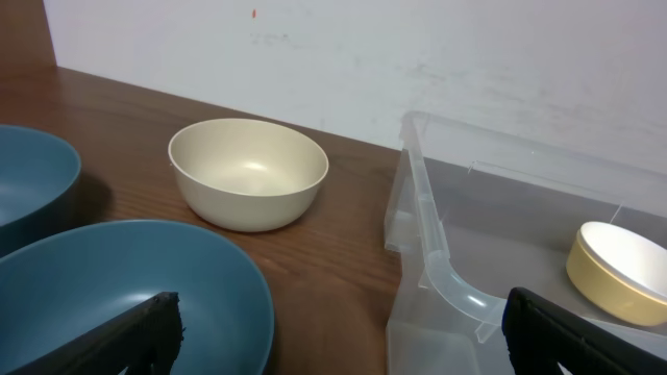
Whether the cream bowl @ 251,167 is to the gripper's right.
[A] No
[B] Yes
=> [A] No
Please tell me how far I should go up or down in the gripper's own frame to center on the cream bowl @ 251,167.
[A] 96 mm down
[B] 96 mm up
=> [A] 96 mm down
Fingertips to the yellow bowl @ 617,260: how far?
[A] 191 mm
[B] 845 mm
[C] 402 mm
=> [C] 402 mm
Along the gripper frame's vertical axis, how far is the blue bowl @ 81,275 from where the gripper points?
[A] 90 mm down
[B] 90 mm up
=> [A] 90 mm down
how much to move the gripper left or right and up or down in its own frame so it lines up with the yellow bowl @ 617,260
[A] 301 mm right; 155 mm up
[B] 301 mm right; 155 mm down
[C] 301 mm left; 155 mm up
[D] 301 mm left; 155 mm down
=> [B] 301 mm right; 155 mm down
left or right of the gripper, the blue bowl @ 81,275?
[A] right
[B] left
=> [B] left
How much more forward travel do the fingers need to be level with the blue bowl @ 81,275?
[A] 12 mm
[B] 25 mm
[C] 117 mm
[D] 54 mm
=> [C] 117 mm
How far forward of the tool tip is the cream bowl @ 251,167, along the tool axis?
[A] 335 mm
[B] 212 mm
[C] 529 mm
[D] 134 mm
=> [A] 335 mm
